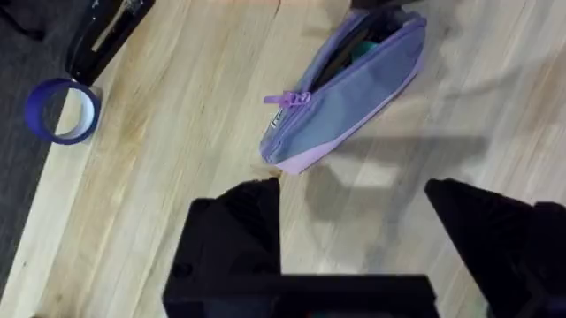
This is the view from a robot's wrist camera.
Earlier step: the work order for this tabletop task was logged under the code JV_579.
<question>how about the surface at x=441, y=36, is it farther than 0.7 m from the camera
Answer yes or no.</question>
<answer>no</answer>
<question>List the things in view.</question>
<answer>Zippered pouch, roll of tape, black stapler-like object, wooden tabletop, black gripper</answer>
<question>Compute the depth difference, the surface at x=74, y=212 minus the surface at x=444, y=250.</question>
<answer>0.175 m</answer>
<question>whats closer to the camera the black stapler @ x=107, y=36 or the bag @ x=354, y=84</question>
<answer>the bag</answer>
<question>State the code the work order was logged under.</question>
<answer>The work order was logged under the code JV_579.</answer>
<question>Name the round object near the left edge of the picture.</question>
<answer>It is a roll of blue-purple tape.</answer>
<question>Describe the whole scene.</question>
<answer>A camera looks down at a light wooden tabletop, with black gripper fingers reaching in from the bottom of the view. A partly open grey-blue zippered pouch with purple trim lies near the top, and a roll of tape and a black object lie to the left. A dark surface shows beyond the table's edge, and shadows fall across the wood.</answer>
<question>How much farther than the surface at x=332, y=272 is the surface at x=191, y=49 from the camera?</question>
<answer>0.073 m</answer>
